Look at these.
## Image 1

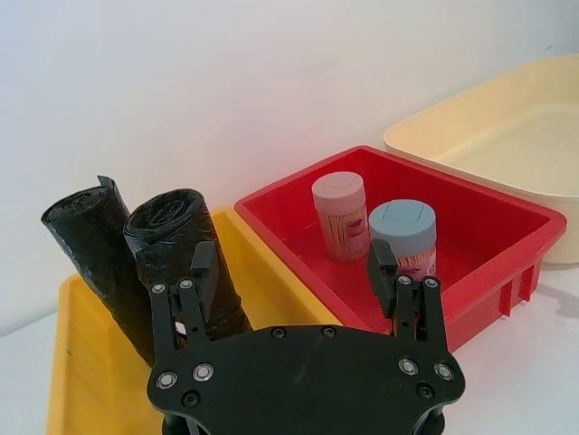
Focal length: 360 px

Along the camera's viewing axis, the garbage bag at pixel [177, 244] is 18.2 cm out.
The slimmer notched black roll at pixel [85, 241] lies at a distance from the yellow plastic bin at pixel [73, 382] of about 10.0 cm.
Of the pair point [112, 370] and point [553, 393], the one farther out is point [112, 370].
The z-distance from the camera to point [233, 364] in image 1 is 10.3 cm.
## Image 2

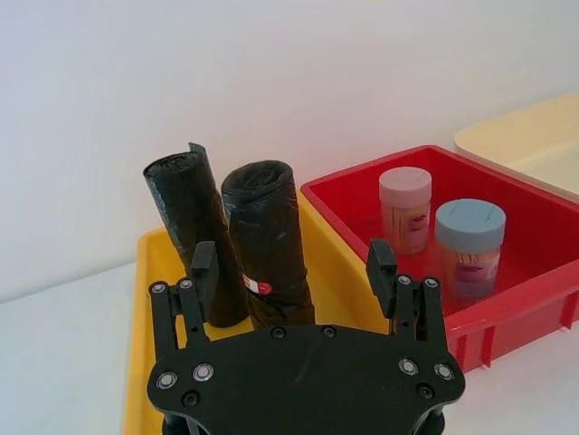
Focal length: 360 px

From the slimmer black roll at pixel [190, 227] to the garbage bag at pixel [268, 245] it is 8.3 cm.
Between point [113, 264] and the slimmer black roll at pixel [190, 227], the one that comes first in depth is the slimmer black roll at pixel [190, 227].
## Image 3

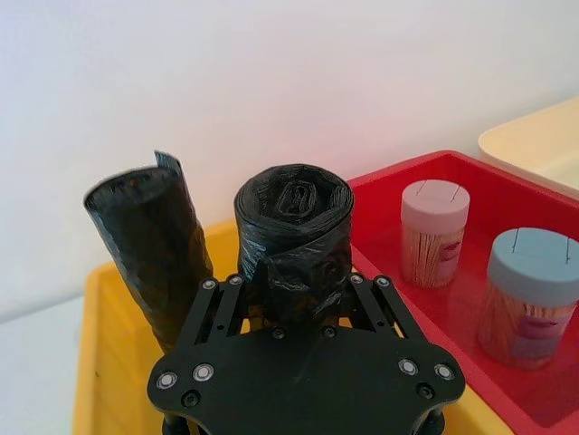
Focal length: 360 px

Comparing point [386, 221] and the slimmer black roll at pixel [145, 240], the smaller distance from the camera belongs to the slimmer black roll at pixel [145, 240].
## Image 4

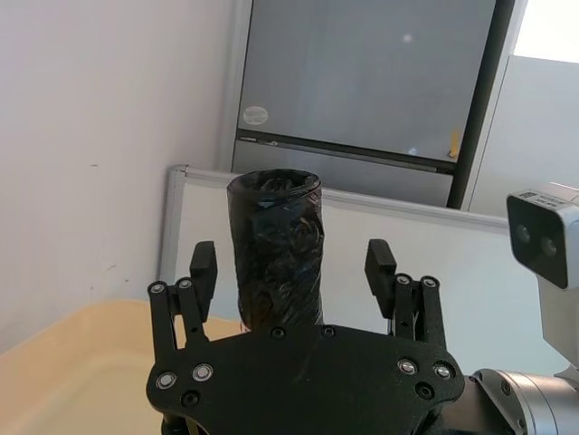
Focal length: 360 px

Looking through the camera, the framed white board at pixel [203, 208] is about 67.1 cm away.
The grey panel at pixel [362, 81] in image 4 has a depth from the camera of 85.6 cm.
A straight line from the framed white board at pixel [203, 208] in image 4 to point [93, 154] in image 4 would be 23.3 cm long.
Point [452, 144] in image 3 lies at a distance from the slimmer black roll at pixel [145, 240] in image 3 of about 42.1 cm.
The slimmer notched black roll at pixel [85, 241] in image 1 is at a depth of 22.8 cm.
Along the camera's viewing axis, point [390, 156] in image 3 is 43.4 cm out.
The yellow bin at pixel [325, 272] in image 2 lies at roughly 35.1 cm from the camera.
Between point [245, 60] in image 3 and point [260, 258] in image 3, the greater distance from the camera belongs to point [245, 60] in image 3.
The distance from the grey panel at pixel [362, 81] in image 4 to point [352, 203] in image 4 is 37.3 cm.
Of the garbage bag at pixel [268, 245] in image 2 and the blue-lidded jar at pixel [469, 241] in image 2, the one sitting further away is the blue-lidded jar.
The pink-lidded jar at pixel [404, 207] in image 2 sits 34.1 cm from the camera.
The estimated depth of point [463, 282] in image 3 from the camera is 30.6 cm.
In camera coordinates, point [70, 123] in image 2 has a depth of 38.1 cm.
